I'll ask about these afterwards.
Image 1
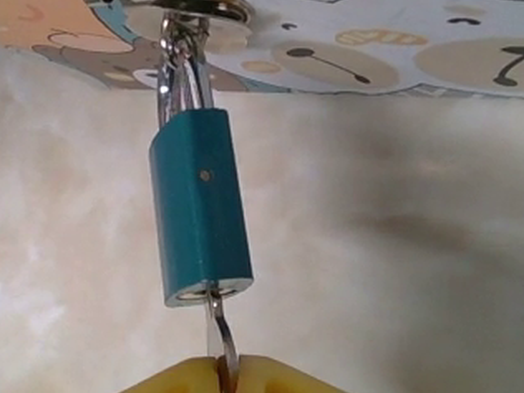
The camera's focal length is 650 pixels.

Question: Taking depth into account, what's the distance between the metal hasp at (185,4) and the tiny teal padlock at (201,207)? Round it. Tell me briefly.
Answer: About 3 centimeters, straight-line.

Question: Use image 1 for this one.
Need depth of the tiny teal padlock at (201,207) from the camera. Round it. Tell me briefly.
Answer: 9 centimeters or so.

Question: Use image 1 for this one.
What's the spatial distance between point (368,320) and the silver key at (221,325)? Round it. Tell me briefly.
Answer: About 4 centimeters apart.

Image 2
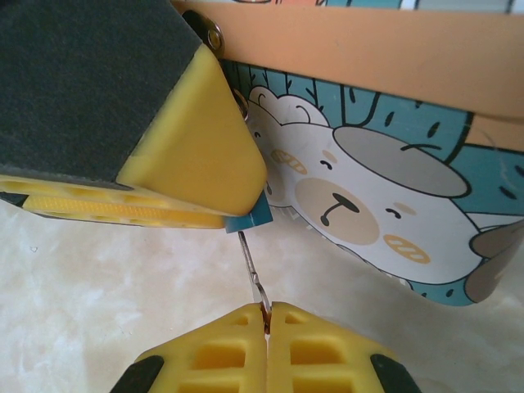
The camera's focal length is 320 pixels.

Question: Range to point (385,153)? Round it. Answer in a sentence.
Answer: That's 7 centimeters.

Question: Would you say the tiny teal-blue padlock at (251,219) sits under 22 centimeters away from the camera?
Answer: yes

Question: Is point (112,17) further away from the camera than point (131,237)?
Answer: no

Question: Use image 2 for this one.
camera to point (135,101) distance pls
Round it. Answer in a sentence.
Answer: It's about 6 centimeters away.

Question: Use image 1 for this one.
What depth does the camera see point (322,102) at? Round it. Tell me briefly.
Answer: Somewhere near 13 centimeters.

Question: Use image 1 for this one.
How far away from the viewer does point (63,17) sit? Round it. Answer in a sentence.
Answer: It's 11 centimeters away.

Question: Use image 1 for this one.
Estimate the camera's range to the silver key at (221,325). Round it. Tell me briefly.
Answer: Maybe 9 centimeters.

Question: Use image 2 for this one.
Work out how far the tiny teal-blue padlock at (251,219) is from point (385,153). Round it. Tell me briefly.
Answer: Close to 4 centimeters.

